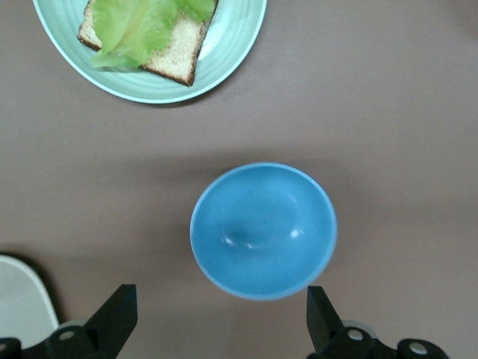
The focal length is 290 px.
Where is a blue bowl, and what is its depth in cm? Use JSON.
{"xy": [264, 221], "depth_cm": 30.5}
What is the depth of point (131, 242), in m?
0.32
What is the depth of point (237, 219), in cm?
30.2
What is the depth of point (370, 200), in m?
0.32
